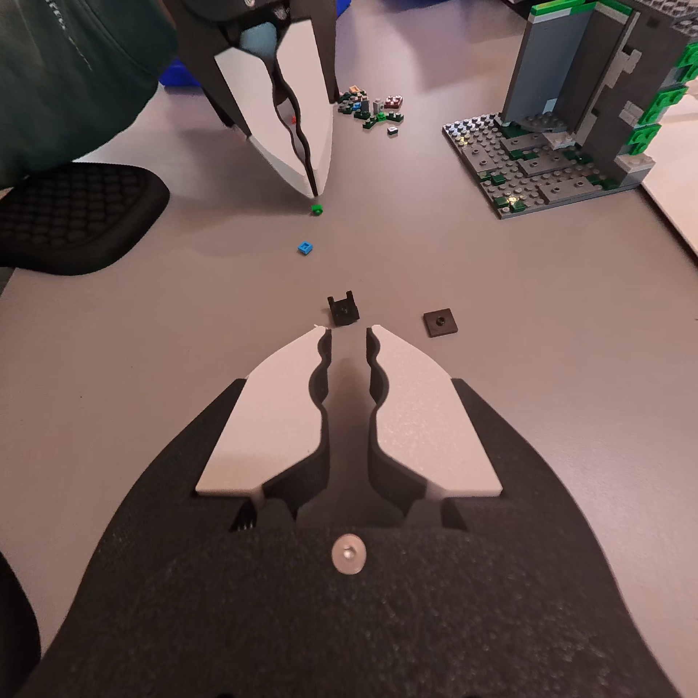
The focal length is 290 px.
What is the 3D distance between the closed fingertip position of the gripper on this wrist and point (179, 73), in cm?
47.3

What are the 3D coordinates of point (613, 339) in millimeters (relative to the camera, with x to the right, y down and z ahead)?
(143, -5, 158)

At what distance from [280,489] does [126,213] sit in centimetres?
29.1

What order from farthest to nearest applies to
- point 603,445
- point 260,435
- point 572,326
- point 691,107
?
point 691,107 > point 572,326 > point 603,445 > point 260,435

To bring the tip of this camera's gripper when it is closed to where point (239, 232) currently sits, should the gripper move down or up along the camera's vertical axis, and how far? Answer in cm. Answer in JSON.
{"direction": "up", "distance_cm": 8.8}

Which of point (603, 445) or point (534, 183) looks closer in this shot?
point (603, 445)

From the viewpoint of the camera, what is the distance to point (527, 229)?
7.94 inches

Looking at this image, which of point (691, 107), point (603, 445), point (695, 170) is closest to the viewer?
point (603, 445)

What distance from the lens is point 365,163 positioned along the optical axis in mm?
264

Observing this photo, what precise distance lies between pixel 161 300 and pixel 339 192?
166 mm

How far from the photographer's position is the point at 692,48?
5.94 inches

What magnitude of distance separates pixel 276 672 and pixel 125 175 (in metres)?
0.367

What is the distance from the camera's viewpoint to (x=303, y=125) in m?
0.198

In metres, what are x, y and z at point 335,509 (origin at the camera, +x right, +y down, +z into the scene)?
(-0.006, 0.076, 0.139)

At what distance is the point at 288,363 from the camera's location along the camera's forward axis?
0.102 meters

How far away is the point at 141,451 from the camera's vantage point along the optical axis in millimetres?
165

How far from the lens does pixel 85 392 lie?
0.189 meters

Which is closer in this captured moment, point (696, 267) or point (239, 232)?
point (696, 267)

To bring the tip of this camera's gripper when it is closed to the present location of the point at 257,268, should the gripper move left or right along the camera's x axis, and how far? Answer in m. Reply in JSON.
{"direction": "left", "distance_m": 0.069}

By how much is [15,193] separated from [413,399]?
43.0 centimetres

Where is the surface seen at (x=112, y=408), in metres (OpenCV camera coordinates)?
(-0.146, 0.037, 0.181)

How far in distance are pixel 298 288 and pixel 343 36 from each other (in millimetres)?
442

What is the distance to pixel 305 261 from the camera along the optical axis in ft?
0.712

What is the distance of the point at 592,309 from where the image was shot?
6.61 inches

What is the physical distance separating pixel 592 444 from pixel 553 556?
0.373 ft

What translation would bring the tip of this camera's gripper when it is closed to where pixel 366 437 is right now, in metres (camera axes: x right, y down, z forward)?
(0.009, 0.055, 0.008)
